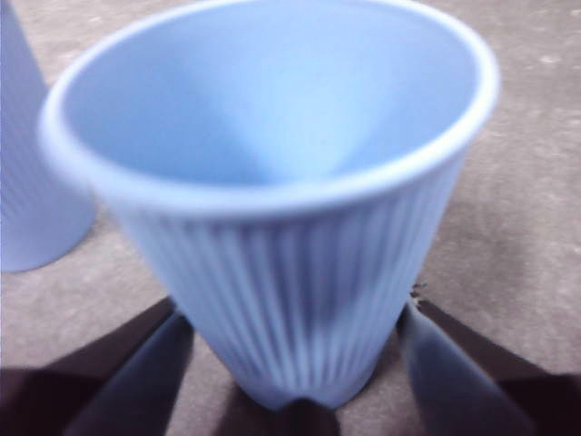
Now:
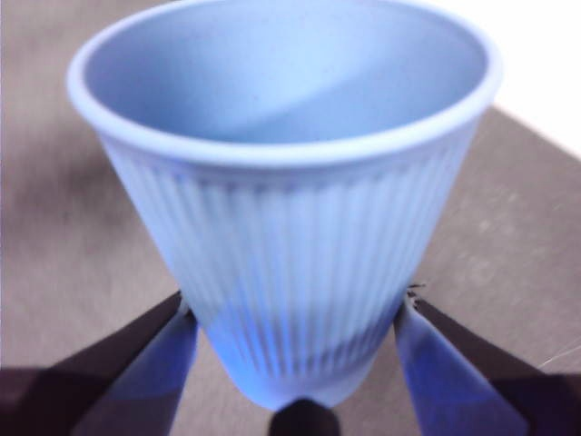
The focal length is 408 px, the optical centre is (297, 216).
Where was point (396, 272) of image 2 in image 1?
moved
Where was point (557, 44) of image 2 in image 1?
out of view
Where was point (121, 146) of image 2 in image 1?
moved
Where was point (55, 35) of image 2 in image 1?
out of view
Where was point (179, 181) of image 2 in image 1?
moved
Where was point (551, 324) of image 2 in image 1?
out of view
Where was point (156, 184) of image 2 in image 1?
moved
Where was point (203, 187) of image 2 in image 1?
moved
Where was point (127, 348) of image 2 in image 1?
on the gripper
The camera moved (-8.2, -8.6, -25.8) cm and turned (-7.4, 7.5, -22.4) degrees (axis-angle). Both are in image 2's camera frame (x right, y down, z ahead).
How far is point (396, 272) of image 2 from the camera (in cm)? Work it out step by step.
Same point in image 1: it moved, so can't triangulate
Depth ≈ 8.6 cm
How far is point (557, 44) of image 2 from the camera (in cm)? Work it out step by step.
Same point in image 1: out of view, so can't triangulate
Depth ≈ 60.9 cm
